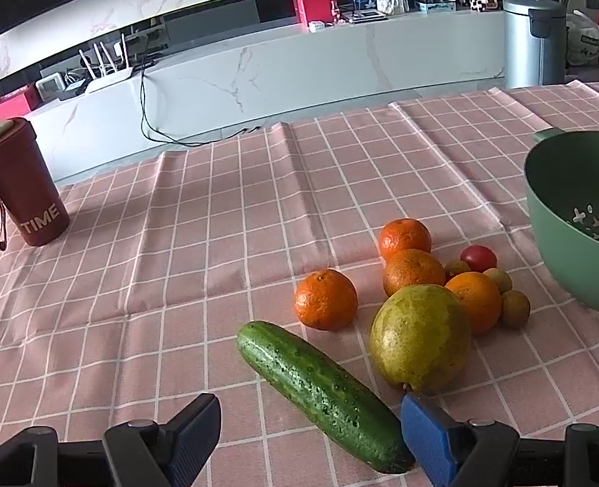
- Distance of the surface at 404,469 from the lens? Tell me briefly.
- Depth: 22.5 centimetres.
- What distance is there between the surface at 79,378 and the surface at 404,469? Tell me briefly.
- approx 26.4 centimetres
- From the camera's point of view, which is nearer: the surface at 469,205 or the surface at 198,116? Tell me briefly.
- Pretty sure it's the surface at 469,205.
- 60 centimetres — is the surface at 258,429 closer than that to the camera? Answer yes or no.
- yes
- In this picture, how far from the camera is the surface at 168,44? Tell me briefly.
- Close to 180.8 centimetres.
- is the surface at 79,378 further away than 10 centimetres from cam
Answer yes or no.
- yes
- Distance of the surface at 57,486 from the lens? Tell me briefly.
- Approximately 6.6 centimetres.
- Could you tell me how far apart the surface at 198,116 and the surface at 469,205 really are? Tell me briefly.
- Straight line: 148.7 centimetres.
